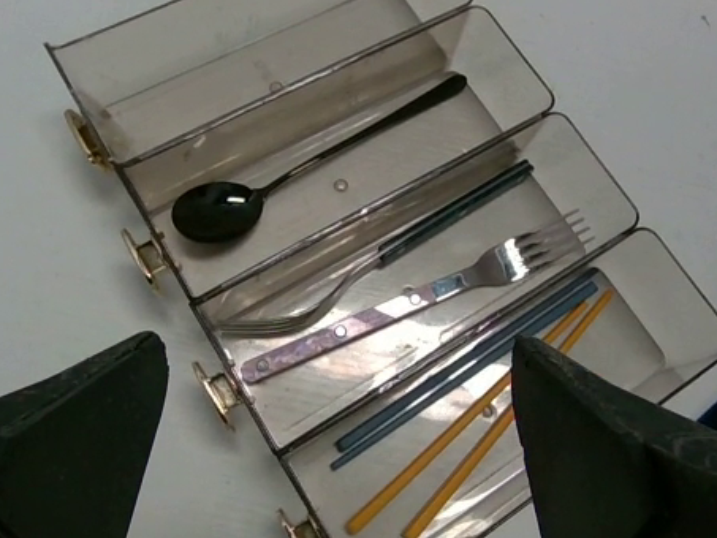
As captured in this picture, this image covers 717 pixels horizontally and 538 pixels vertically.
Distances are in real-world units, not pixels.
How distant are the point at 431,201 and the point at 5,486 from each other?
320mm

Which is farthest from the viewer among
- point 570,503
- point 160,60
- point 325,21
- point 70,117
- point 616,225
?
point 325,21

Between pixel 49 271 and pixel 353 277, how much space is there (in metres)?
0.171

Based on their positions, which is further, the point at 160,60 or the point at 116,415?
the point at 160,60

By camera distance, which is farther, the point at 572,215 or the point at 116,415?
the point at 572,215

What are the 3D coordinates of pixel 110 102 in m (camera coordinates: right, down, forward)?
(-0.151, -0.101, 0.377)

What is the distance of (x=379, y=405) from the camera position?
0.340 metres

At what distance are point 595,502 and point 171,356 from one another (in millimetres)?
282

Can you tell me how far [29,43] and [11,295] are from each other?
0.165m

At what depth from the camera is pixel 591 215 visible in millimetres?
363

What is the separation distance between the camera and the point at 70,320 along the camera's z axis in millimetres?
340

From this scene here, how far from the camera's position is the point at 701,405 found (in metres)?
0.362

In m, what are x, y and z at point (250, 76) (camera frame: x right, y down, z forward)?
(-0.069, -0.123, 0.398)

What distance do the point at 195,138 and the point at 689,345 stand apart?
29.6 centimetres

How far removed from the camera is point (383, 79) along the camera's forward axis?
37.9 centimetres

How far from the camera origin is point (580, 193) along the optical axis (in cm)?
36.2

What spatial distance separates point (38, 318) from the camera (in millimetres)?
338

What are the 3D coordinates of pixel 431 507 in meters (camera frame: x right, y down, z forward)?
(0.038, 0.126, 0.325)

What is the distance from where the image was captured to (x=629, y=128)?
1.368ft

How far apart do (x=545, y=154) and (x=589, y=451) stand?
11.87 inches

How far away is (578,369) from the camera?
0.383ft

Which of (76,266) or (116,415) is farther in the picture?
(76,266)

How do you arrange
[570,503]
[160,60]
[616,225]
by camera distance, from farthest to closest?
[160,60]
[616,225]
[570,503]
